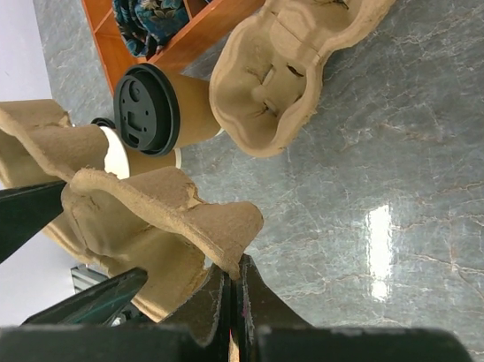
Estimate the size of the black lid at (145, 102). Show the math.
Actual size ≈ 8.4 cm
Edge pixels: (142, 65), (150, 154)
Size in pixels = √((150 - 142)² + (154 - 65)²) = 89 px
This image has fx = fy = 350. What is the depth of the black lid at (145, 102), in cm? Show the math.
Depth = focal length · actual size / size in pixels = 350 · 8.4 / 89 = 33.0 cm
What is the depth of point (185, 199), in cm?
15.1
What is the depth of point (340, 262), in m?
0.34
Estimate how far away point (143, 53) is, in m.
0.37
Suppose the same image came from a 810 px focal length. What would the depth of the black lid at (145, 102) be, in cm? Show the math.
Depth = focal length · actual size / size in pixels = 810 · 8.4 / 89 = 76.4 cm
